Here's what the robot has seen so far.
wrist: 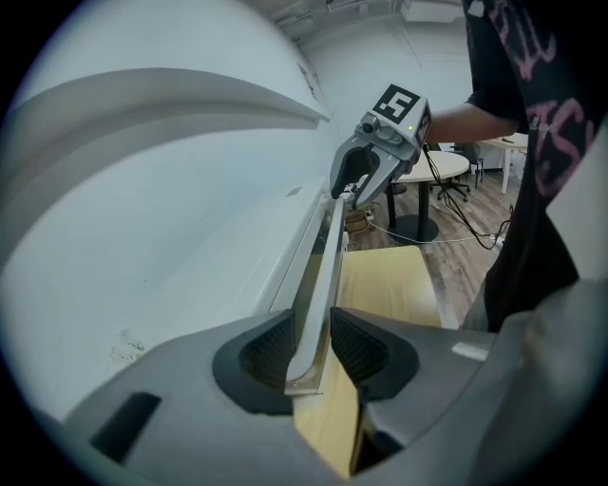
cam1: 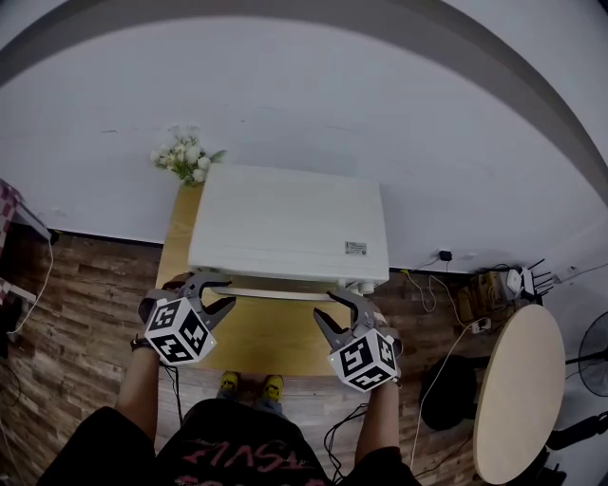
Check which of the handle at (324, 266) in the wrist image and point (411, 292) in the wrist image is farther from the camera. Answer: point (411, 292) in the wrist image
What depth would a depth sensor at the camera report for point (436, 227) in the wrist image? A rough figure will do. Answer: 50 in
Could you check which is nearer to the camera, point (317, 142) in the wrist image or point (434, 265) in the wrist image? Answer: point (434, 265) in the wrist image
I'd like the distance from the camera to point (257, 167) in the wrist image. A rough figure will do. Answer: 26 in
